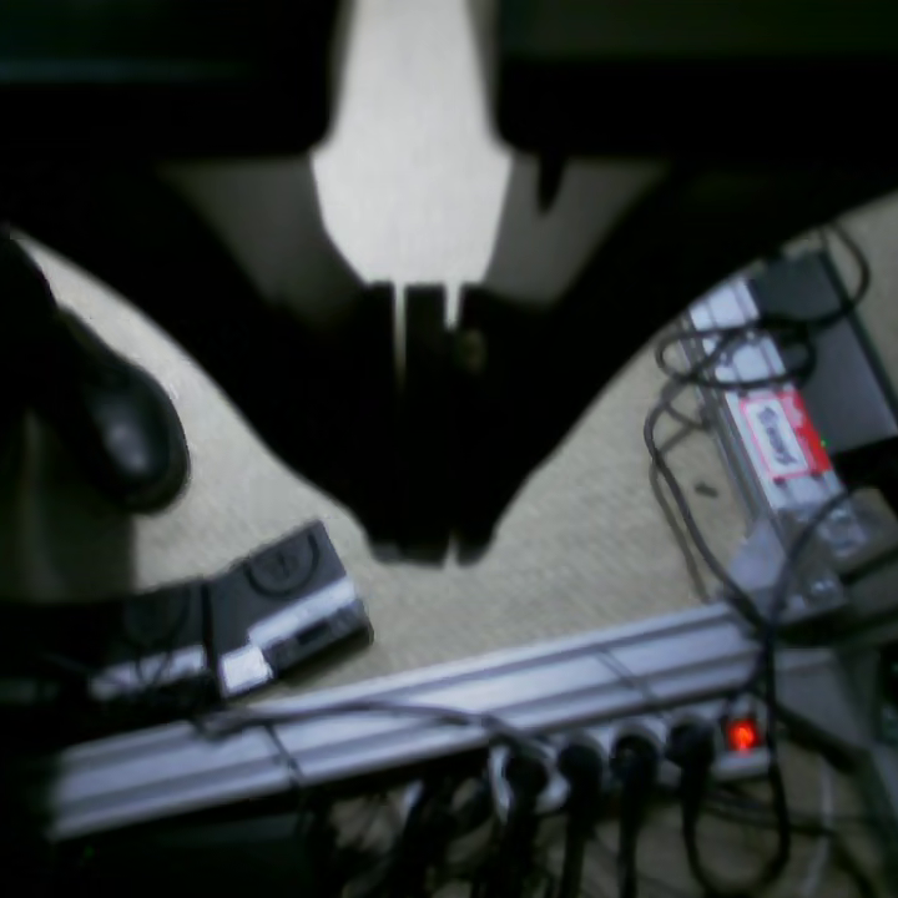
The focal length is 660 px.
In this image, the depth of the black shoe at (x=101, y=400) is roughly 65.8 cm.
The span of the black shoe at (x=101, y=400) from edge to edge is 10.9 cm.
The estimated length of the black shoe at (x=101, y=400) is 19.1 cm.
